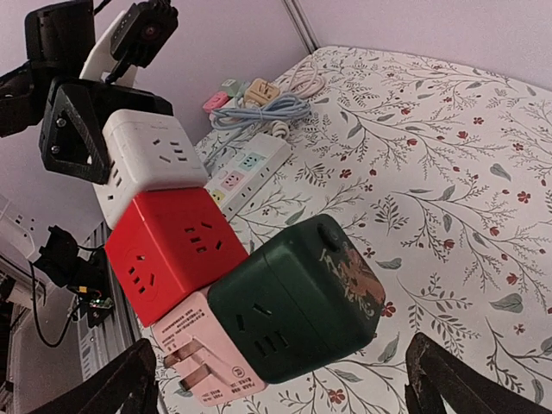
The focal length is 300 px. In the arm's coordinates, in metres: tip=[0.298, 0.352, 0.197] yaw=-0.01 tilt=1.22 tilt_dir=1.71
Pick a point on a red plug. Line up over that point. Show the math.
Red plug: at (173, 243)
Going straight down, the gripper lands at: (296, 366)
Error right in the picture ≈ -0.052 m
Error up in the picture ≈ 0.057 m
Picture right, in the arm's axes = (cos(yaw), sin(yaw)) = (cos(-0.01), sin(-0.01)) = (1.000, -0.010)
Picture up, in the arm's axes = (-sin(yaw), cos(yaw)) = (0.010, 1.000)
Move = error right · picture right + error up · picture up = -0.052 · (1.000, -0.010) + 0.057 · (0.010, 1.000) = (-0.051, 0.058) m
Target = tip + move = (0.298, 0.352) + (-0.051, 0.058) = (0.247, 0.410) m
Length of the move = √((-0.051)² + 0.058²) = 0.077 m
Lined up already (within 0.02 m)? 0.077 ≥ 0.02, so no
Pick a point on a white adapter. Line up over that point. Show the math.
White adapter: at (247, 172)
Going straight down, the gripper lands at: (296, 366)
Error right in the picture ≈ -0.112 m
Error up in the picture ≈ 0.322 m
Picture right, in the arm's axes = (cos(yaw), sin(yaw)) = (cos(-0.01), sin(-0.01)) = (1.000, -0.010)
Picture up, in the arm's axes = (-sin(yaw), cos(yaw)) = (0.010, 1.000)
Move = error right · picture right + error up · picture up = -0.112 · (1.000, -0.010) + 0.322 · (0.010, 1.000) = (-0.109, 0.323) m
Target = tip + move = (0.298, 0.352) + (-0.109, 0.323) = (0.189, 0.675) m
Length of the move = √((-0.109)² + 0.323²) = 0.341 m
Lined up already (within 0.02 m)? 0.341 ≥ 0.02, so no
